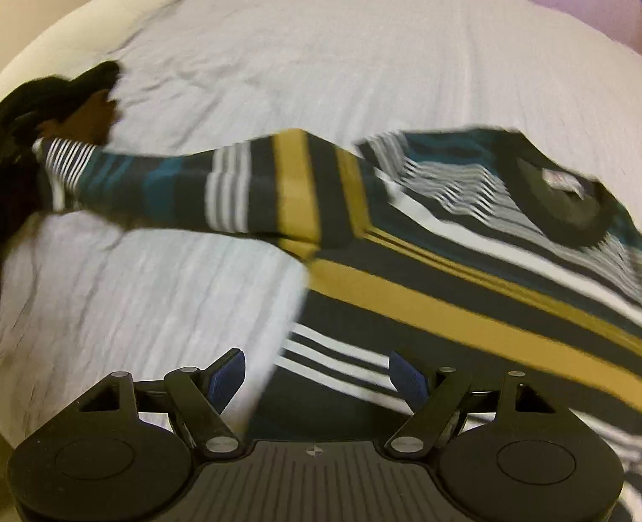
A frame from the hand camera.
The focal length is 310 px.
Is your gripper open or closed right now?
Your gripper is open, with its two fingers spread apart.
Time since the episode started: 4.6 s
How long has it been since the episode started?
It has been 4.6 seconds since the episode started.
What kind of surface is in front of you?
It is a soft surface covered with a pale, textured cloth, like a bed.
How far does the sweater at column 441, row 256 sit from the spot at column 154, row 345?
26.4 centimetres
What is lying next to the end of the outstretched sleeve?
A dark black and brown bundle, which looks like fabric or hair, is next to the end of the sleeve.
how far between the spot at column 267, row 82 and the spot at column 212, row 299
31.6 centimetres
